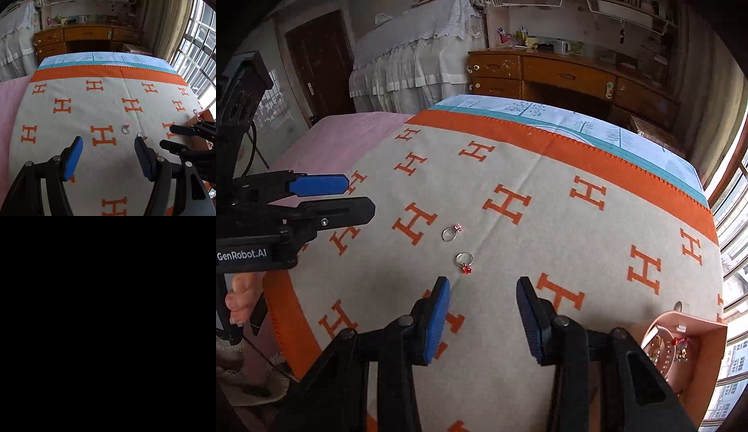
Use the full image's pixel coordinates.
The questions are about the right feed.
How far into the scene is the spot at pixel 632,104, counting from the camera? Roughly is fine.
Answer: Looks like 62 cm.
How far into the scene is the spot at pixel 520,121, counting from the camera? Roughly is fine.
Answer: Looks like 35 cm.
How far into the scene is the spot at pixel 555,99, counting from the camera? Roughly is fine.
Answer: Looks like 91 cm.
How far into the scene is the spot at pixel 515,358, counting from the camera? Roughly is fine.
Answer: Looks like 14 cm.
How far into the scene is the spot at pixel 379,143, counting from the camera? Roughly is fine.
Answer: Looks like 36 cm.
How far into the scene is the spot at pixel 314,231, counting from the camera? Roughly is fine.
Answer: Looks like 9 cm.
